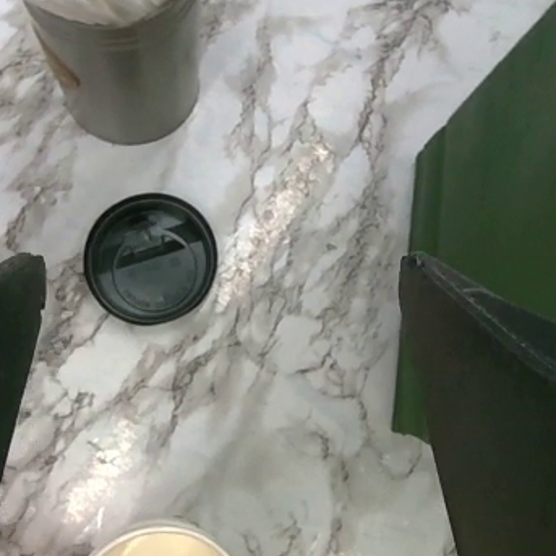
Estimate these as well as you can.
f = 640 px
From the camera, how far is the bag? No need to be exact.
Answer:
28 cm.
Measured side to side, is the loose black lid larger than 5 cm? (yes/no)
Answer:
Yes.
Estimate the camera's range to the loose black lid. No need to be exact.
Answer:
45 cm.
